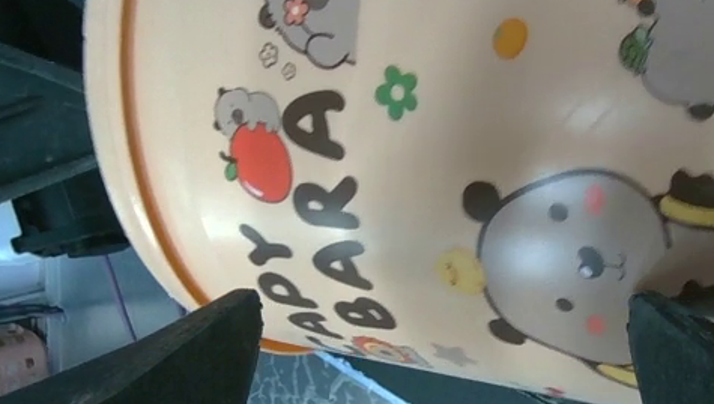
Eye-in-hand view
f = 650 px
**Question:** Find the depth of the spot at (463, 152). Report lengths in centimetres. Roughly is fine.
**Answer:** 14

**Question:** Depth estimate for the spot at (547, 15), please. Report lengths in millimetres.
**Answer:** 124

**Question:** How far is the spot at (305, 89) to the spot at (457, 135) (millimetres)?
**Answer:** 38

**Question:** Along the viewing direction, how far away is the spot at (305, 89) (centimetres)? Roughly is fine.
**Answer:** 15

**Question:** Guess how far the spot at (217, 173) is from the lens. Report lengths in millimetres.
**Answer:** 173

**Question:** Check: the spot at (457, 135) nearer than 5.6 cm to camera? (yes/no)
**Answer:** No.

